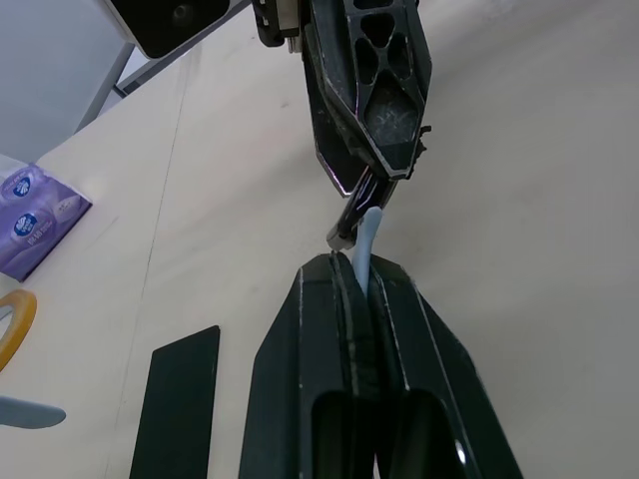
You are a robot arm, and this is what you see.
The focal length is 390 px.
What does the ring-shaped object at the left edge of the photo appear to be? A roll of adhesive tape
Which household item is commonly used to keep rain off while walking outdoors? An umbrella
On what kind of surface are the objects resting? They are resting on a smooth, pale, off-white surface.
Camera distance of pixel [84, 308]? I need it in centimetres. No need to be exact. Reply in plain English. Roughly 34cm.
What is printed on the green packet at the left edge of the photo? The packet is purple, not green; it bears blue oval logos.
